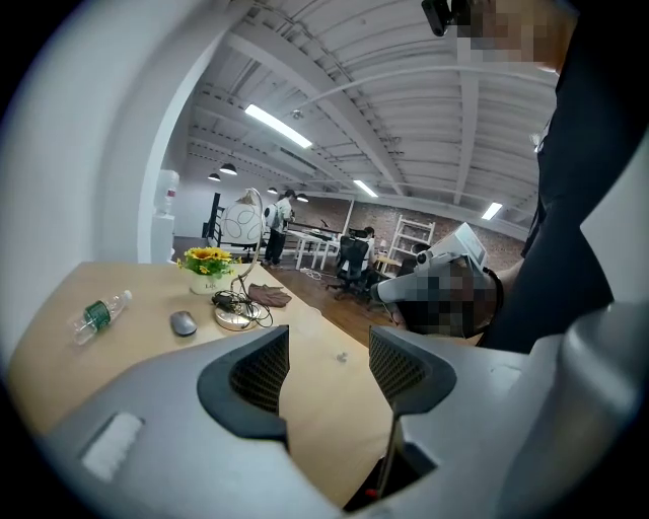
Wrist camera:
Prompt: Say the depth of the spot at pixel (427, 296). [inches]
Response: 6.0 inches

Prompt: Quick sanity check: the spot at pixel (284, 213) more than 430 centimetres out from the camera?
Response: no

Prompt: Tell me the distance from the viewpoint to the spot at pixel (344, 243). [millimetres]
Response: 2486 millimetres

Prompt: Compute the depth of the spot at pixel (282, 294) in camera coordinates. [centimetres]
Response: 66.1 centimetres

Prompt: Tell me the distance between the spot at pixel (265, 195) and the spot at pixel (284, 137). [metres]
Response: 2.882 metres

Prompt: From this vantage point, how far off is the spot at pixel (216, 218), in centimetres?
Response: 343.1 centimetres

